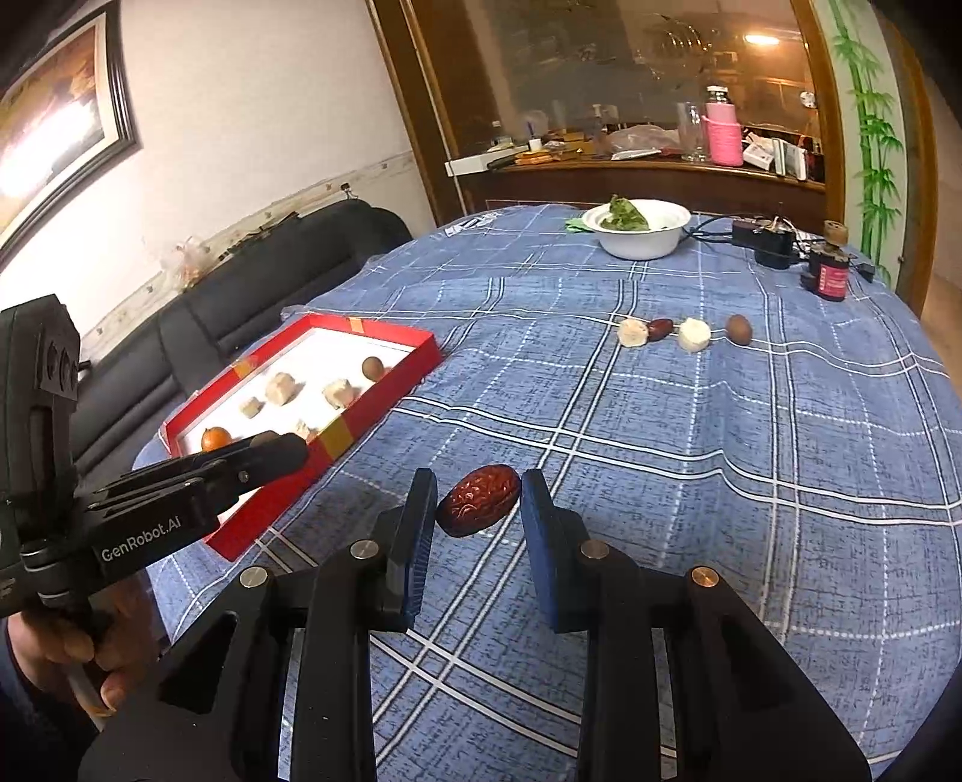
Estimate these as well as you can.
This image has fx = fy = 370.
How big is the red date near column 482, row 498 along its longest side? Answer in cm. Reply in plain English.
Around 3.0 cm, longest side.
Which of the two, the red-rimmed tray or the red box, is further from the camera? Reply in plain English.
It would be the red-rimmed tray.
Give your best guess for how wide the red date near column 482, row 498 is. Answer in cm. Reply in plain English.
I'd say 1.8 cm.
